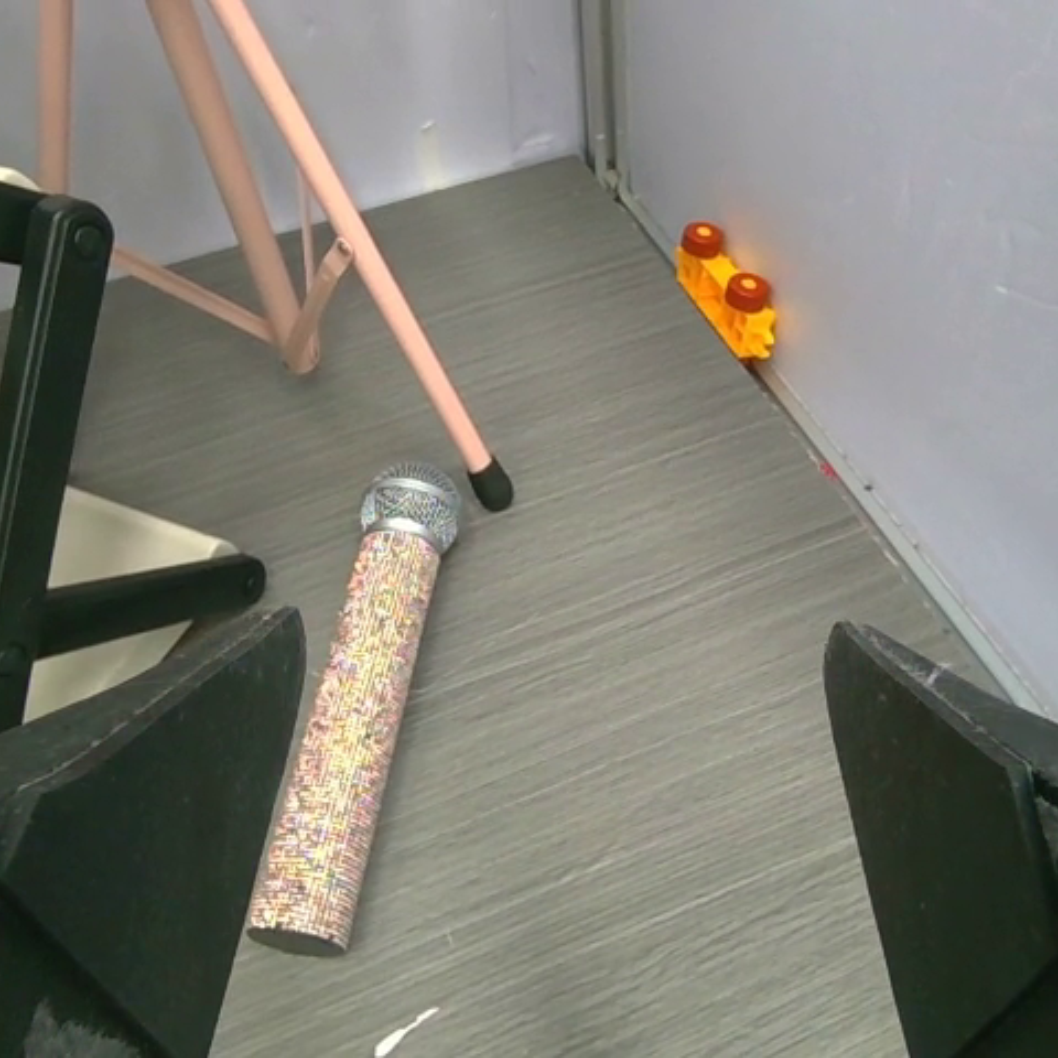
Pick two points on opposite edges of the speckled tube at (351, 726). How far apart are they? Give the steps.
Real size ≈ 23.1 cm
Endpoints: (292, 952), (420, 466)
Size in pixels = √((420 − 292)² + (952 − 466)²) = 503 px
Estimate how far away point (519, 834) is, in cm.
39.8
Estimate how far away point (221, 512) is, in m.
0.526
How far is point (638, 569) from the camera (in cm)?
48.3
